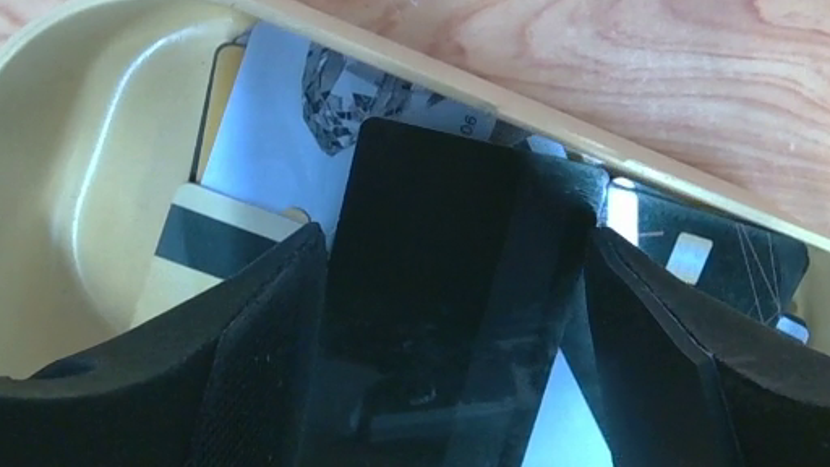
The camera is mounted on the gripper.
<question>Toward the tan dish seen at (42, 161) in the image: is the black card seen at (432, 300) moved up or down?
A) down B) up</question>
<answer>B</answer>
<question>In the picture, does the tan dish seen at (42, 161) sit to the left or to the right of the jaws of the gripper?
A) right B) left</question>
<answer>B</answer>
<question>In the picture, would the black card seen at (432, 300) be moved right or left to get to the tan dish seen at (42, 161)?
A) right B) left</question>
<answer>B</answer>
